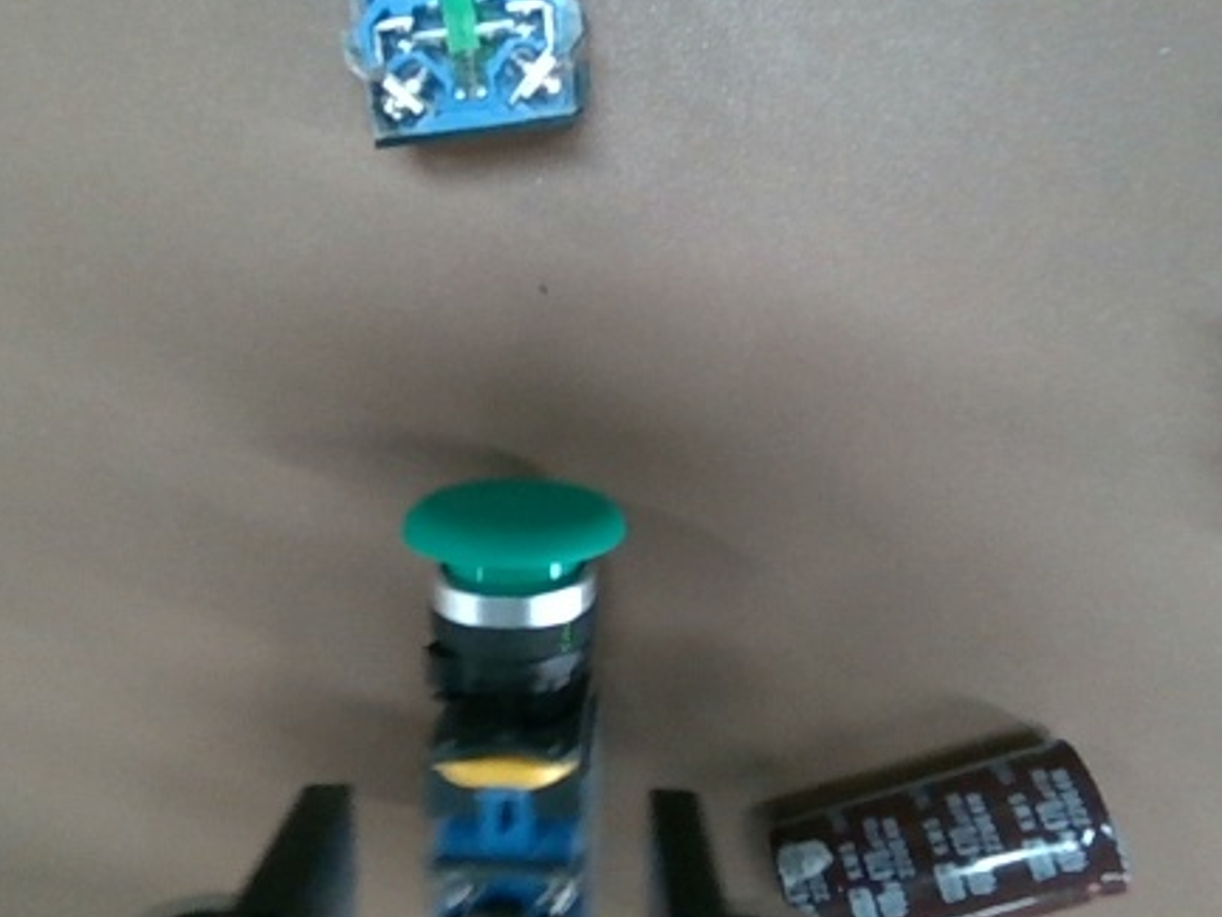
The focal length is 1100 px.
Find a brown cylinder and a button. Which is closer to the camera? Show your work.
Brown cylinder: pixel (955, 839), depth ≈ 20.3 cm
Button: pixel (517, 624), depth ≈ 17.5 cm
Comparison: 17.5 < 20.3
Answer: button
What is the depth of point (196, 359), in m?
0.209
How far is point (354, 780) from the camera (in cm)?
23.1
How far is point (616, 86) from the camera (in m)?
0.192
